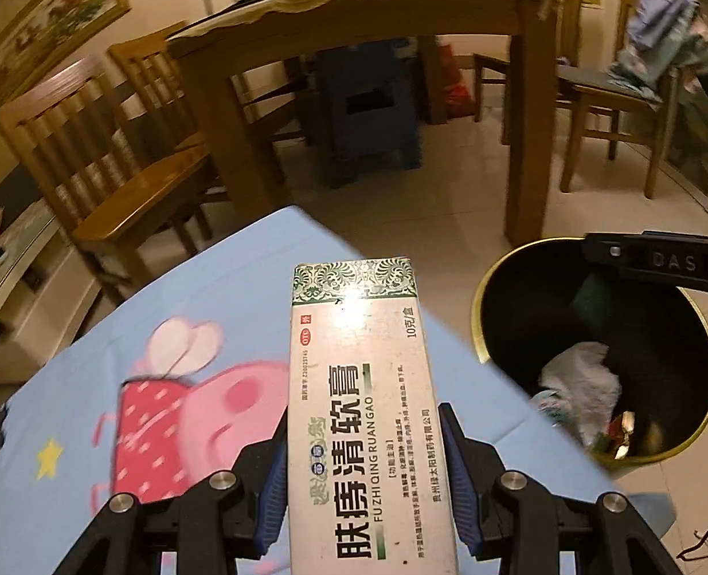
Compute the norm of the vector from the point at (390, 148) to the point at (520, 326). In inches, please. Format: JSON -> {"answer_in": 46.1}
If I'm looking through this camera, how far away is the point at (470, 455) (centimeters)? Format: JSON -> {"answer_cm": 8.2}
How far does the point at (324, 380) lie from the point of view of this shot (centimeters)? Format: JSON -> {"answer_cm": 10.5}
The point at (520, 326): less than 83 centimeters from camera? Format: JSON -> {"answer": true}
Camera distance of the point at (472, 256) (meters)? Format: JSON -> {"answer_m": 0.958}
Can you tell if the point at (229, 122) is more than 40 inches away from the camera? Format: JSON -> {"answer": false}
